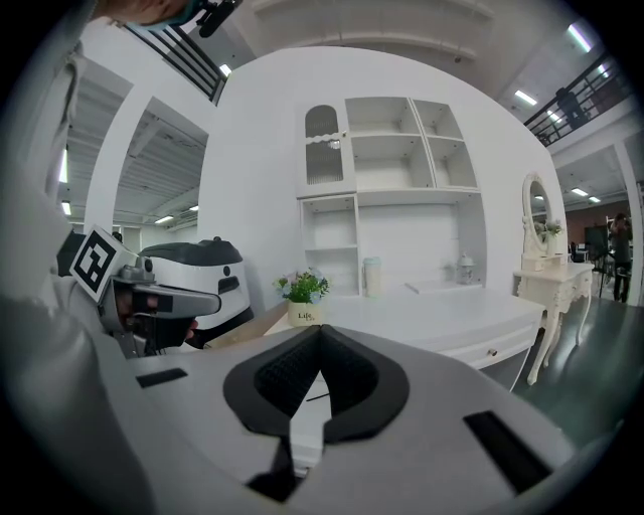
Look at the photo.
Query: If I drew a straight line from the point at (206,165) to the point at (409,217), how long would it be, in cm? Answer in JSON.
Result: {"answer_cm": 186.3}
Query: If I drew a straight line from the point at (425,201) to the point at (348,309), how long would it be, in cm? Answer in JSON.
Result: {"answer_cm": 77.6}
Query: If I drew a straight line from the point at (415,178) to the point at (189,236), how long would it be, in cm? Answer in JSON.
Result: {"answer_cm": 547.4}
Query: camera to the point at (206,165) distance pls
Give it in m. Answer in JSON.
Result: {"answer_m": 1.186}
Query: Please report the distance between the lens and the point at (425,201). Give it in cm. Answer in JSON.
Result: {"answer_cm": 79.5}
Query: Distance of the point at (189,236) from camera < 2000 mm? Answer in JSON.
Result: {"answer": false}
